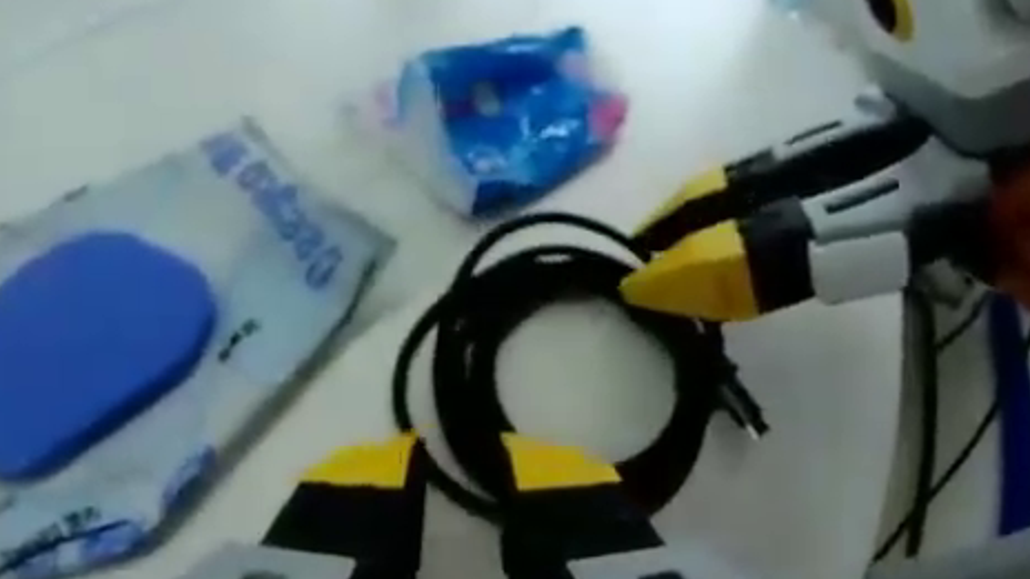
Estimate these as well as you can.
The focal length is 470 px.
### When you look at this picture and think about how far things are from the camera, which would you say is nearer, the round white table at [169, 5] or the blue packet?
The blue packet

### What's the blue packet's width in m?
Roughly 0.077 m

